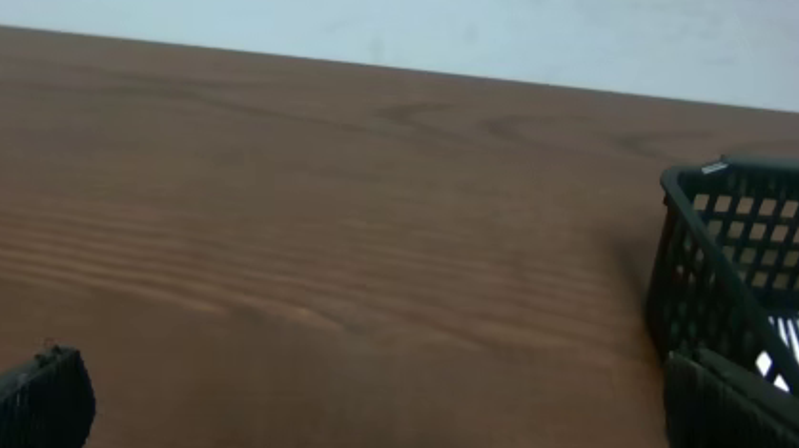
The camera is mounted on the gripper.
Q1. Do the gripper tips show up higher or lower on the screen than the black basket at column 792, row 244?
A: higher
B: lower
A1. B

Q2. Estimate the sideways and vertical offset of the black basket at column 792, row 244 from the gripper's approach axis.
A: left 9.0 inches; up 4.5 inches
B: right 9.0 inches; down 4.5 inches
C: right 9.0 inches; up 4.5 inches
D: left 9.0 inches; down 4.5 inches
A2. B

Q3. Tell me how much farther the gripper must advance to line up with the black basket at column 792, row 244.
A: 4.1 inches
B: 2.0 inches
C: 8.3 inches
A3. C

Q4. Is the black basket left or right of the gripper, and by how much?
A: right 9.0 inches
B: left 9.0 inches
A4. A

